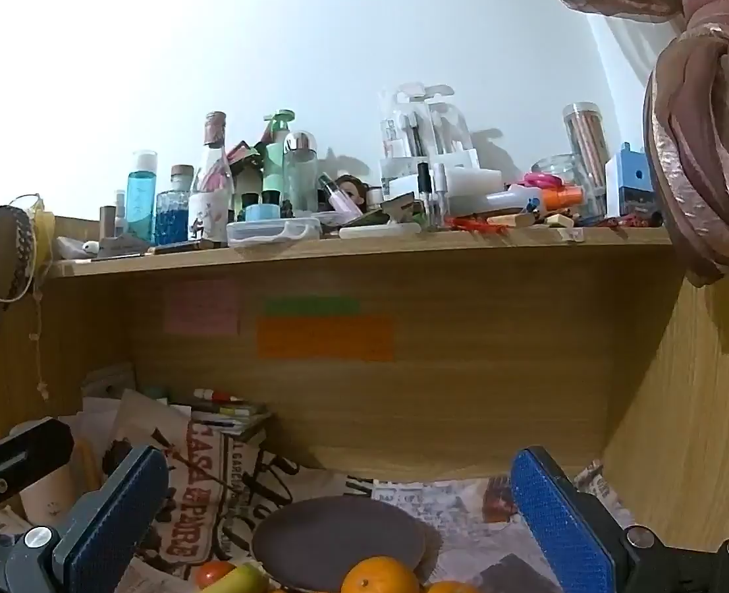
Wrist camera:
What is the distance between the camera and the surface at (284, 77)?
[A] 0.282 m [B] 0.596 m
B
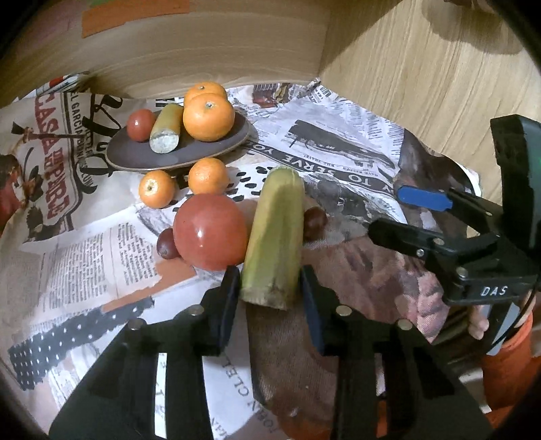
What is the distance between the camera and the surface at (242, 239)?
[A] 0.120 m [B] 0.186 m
A
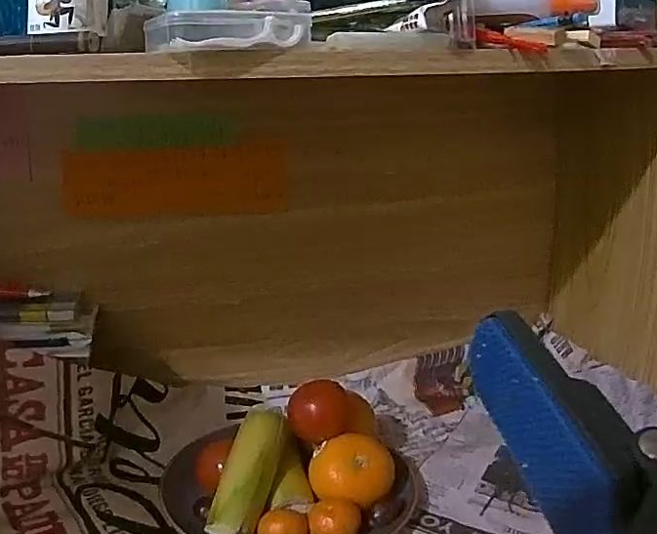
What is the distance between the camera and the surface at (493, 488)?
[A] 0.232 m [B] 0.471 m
B
